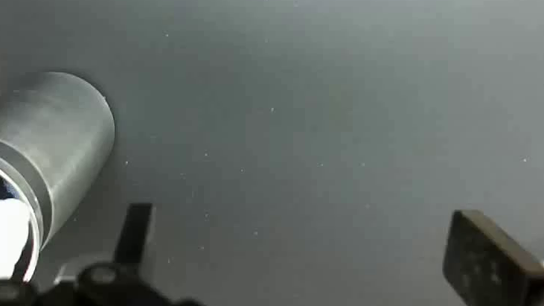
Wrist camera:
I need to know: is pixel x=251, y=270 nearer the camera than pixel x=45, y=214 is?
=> no
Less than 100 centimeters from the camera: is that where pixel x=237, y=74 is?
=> yes
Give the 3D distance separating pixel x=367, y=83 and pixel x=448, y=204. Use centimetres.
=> 13.9
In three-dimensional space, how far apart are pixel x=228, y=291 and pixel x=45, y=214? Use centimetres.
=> 28.3
